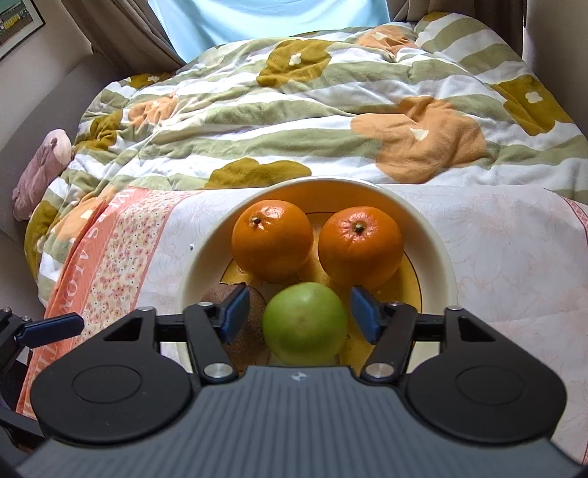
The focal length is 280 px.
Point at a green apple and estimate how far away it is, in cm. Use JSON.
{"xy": [305, 323], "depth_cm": 12.5}
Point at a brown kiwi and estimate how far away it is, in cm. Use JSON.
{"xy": [253, 331], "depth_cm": 16.5}
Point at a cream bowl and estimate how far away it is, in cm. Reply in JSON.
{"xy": [205, 257], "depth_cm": 22.0}
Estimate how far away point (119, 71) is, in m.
1.173
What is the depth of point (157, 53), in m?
1.119
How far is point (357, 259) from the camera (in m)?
0.165
